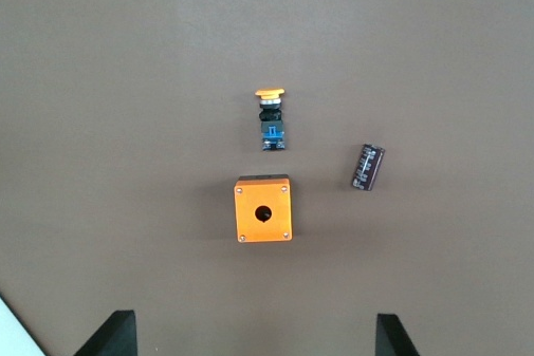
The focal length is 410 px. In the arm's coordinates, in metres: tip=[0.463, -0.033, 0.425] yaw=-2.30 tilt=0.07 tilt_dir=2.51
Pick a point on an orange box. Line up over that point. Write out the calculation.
Orange box: at (261, 194)
Going straight down, the gripper lands at: (274, 163)
Gap right in the picture ≈ -0.016 m
Gap up in the picture ≈ -0.032 m
Picture right, in the arm's axes = (cos(yaw), sin(yaw)) = (cos(-2.30), sin(-2.30)) = (-0.666, -0.746)
Picture up, in the arm's axes = (-sin(yaw), cos(yaw)) = (0.746, -0.666)
Move = gap right × picture right + gap up × picture up = -0.016 × (-0.666, -0.746) + (-0.032) × (0.746, -0.666) = (-0.013, 0.033) m
New position = tip + move = (0.463, -0.033) + (-0.013, 0.033) = (0.450, 0.000) m
Distance to move = √((-0.013)² + 0.033²) = 0.035 m
Lined up before moving (within 0.02 m)? 0.035 ≥ 0.02, so no
